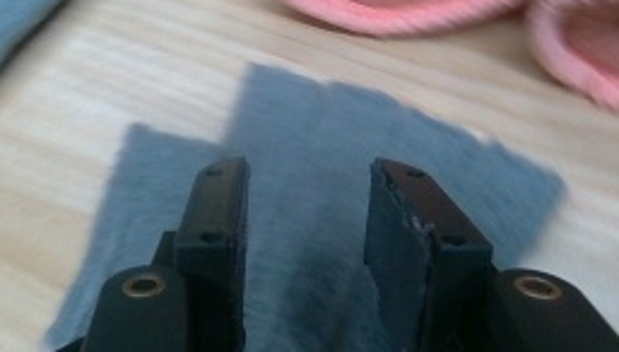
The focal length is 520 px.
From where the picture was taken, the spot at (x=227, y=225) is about 7.8 cm away.
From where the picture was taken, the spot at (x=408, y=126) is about 16.0 cm away.
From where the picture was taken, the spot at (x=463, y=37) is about 17.9 cm away.
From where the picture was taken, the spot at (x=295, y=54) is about 17.6 cm away.
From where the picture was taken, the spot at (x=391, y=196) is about 9.3 cm away.
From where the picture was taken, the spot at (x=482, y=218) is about 13.7 cm away.
